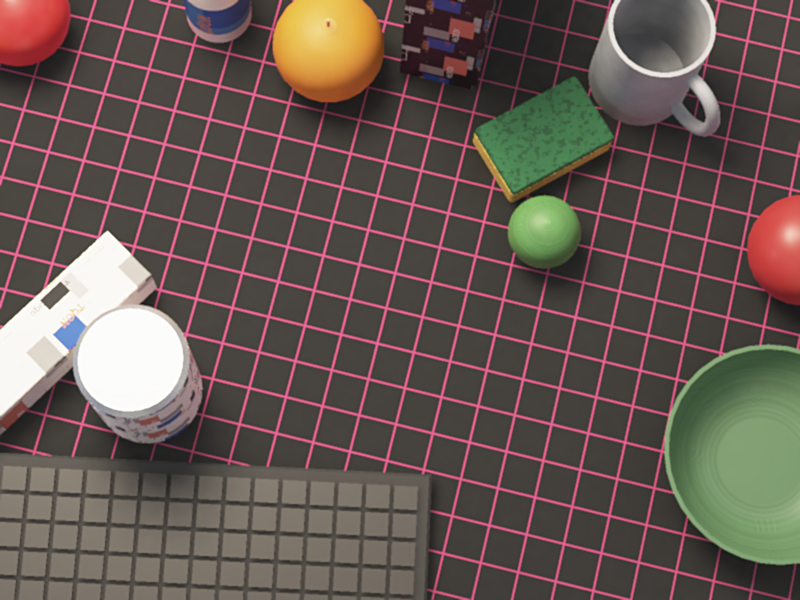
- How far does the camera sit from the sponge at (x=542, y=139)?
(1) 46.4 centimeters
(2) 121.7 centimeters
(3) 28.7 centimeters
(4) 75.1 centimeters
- (2) 121.7 centimeters
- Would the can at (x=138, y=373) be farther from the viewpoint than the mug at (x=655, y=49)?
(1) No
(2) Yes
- (1) No
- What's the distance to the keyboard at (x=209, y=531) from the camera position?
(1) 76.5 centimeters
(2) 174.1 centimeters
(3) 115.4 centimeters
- (3) 115.4 centimeters
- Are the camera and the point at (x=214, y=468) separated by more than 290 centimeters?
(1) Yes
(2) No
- (2) No
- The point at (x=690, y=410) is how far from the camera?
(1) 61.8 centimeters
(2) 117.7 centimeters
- (2) 117.7 centimeters
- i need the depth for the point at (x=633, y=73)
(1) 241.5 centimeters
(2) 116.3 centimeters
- (2) 116.3 centimeters
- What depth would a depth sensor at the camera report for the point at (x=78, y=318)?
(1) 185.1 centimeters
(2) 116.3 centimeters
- (2) 116.3 centimeters
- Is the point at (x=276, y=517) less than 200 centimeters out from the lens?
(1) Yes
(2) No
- (1) Yes
